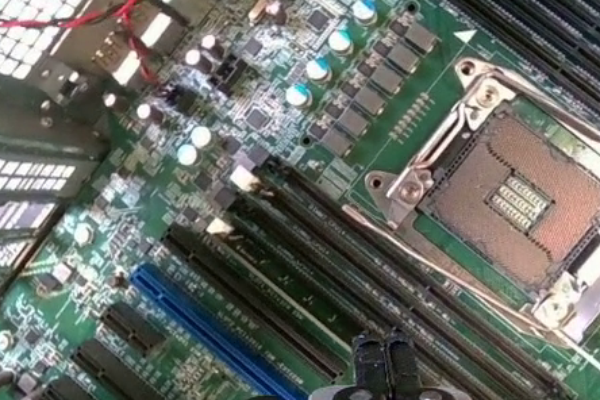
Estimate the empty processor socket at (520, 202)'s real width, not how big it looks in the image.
58 millimetres.

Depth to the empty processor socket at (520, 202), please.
202 millimetres.

